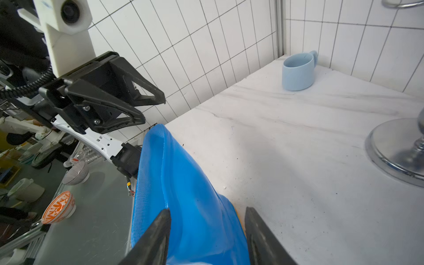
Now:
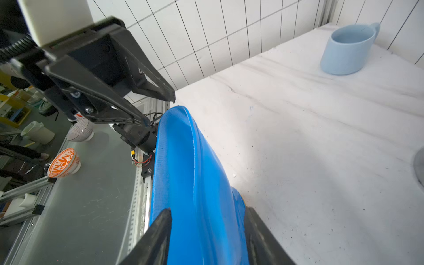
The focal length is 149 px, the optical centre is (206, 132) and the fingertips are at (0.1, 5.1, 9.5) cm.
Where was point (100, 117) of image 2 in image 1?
[106, 126]
